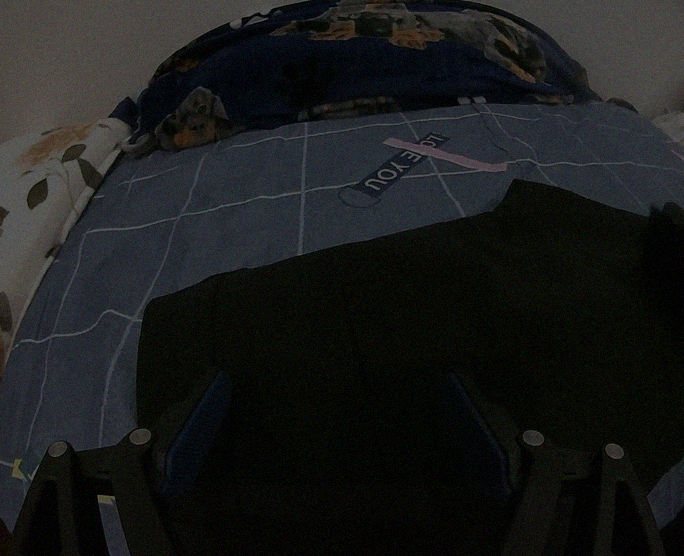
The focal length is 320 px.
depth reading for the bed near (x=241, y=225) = 10.1 inches.
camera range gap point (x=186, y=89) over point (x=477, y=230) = 6.8 inches.
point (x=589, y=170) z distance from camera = 10.8 inches.
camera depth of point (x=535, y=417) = 4.4 inches.
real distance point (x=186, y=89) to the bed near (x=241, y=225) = 11.8 inches.
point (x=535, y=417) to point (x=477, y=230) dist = 5.0 inches.
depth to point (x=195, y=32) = 15.6 inches.
